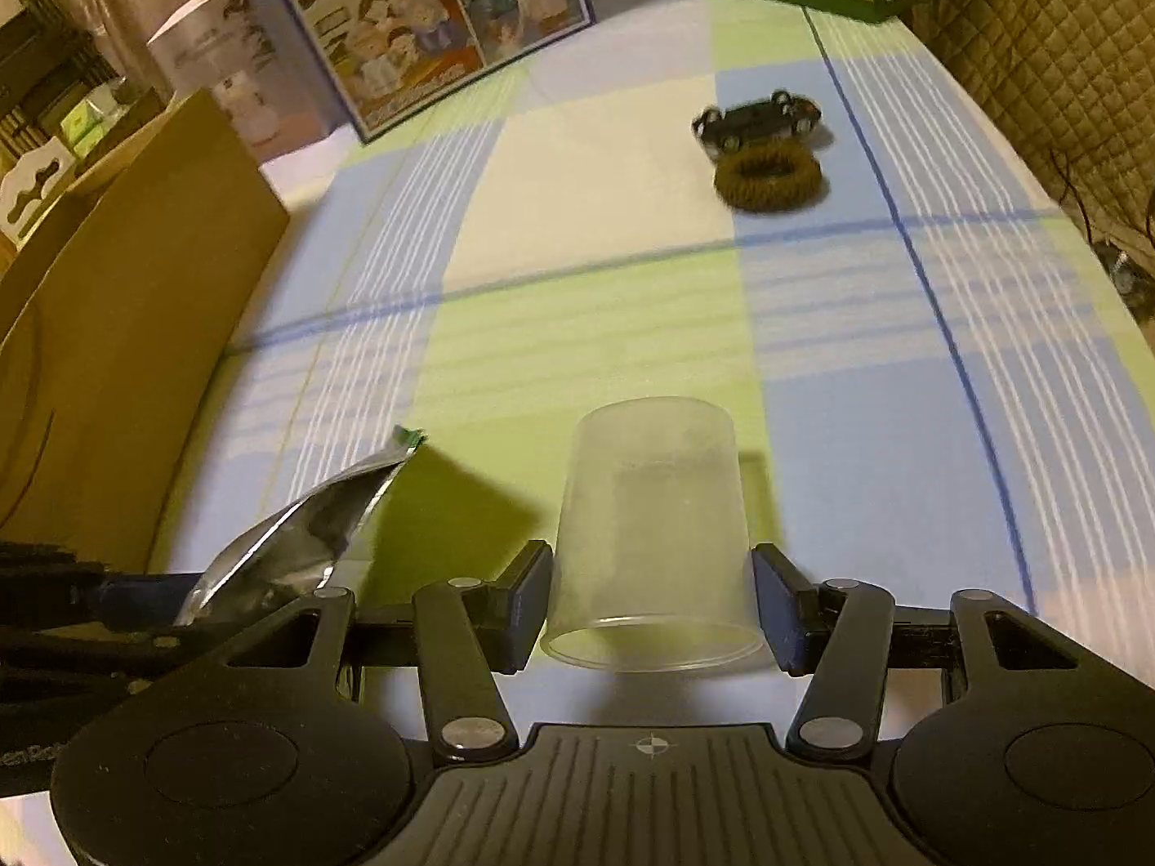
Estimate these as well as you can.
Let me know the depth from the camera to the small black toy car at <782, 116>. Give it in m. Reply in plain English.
From the lens, the small black toy car at <782, 116> is about 0.283 m away.
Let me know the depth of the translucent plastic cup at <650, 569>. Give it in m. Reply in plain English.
From the lens, the translucent plastic cup at <650, 569> is about 0.126 m away.
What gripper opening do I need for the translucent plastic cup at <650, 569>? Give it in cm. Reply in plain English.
The breadth of the translucent plastic cup at <650, 569> is about 4.4 cm.
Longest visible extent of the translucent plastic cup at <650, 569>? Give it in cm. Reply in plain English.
The longest measurement of the translucent plastic cup at <650, 569> is around 6.9 cm.
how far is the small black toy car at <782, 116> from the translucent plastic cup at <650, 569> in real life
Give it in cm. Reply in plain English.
Measured point to point, the translucent plastic cup at <650, 569> and the small black toy car at <782, 116> are 25.1 cm apart.
